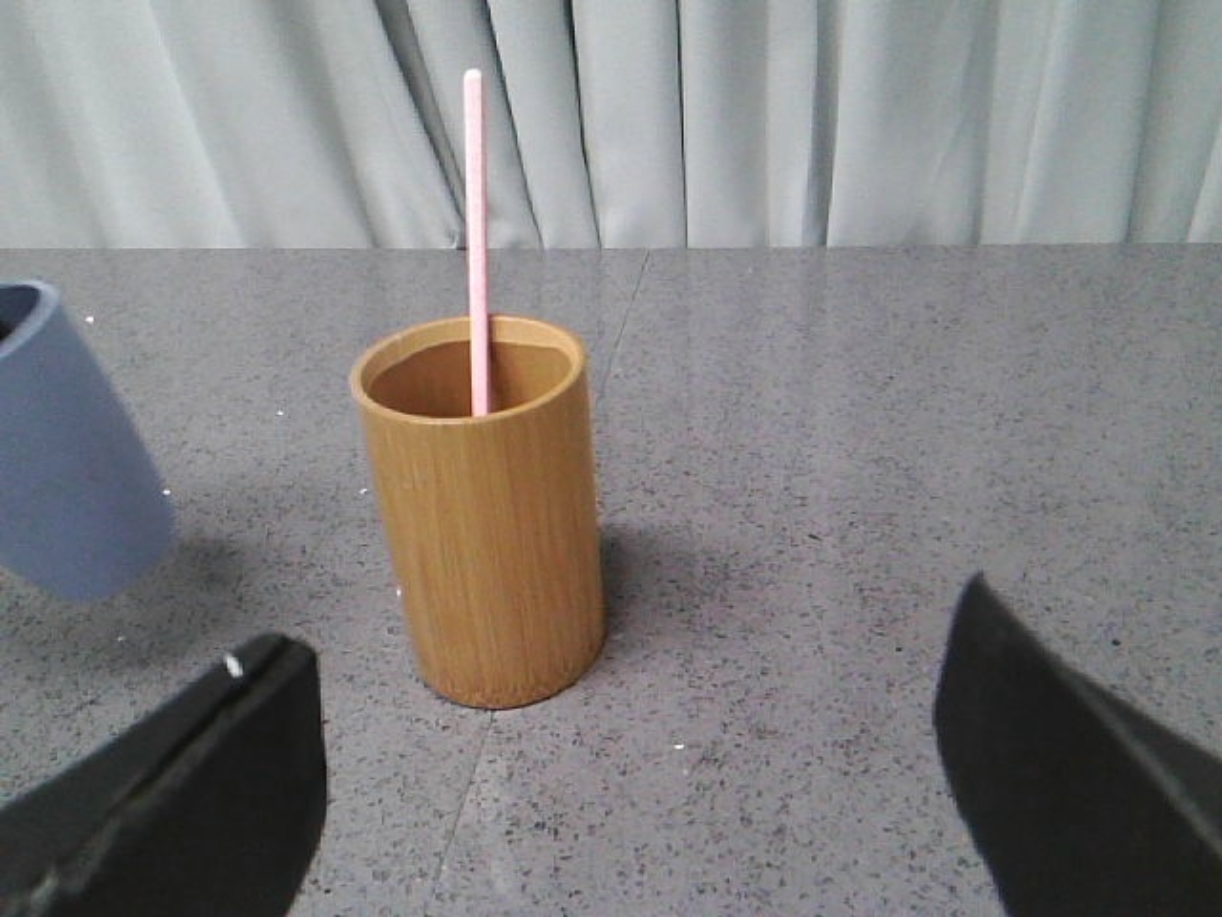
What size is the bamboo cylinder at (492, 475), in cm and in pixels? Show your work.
Physical size ≈ 14.8 cm
Opposite edges: (456, 318), (544, 696)
Apparent size = √((544 - 456)² + (696 - 318)²) = 388 px
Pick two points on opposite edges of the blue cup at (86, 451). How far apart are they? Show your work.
Physical size ≈ 9.5 cm
Opposite edges: (86, 346), (86, 598)
Apparent size = 598 - 346 = 252 px
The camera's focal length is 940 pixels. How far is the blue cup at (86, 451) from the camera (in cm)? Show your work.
Depth = focal length · physical size / apparent size = 940 · 9.5 / 252 = 35.4 cm
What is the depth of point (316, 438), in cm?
54.1
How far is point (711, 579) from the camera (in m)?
0.416
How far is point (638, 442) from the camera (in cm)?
51.4
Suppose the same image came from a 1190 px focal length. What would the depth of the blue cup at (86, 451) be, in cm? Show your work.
Depth = focal length · physical size / apparent size = 1190 · 9.5 / 252 = 44.9 cm
